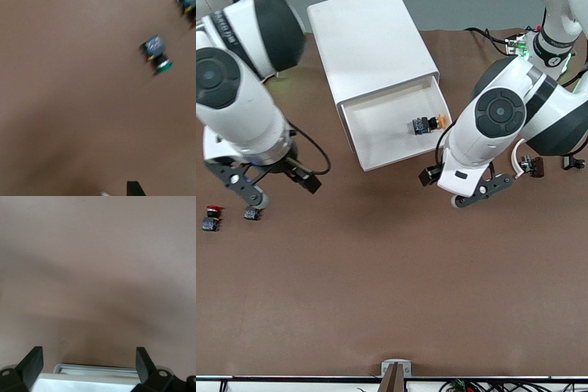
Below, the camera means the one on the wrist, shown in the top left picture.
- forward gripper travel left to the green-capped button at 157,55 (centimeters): 33.7
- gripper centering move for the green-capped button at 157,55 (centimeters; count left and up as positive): -19.0, 13.2
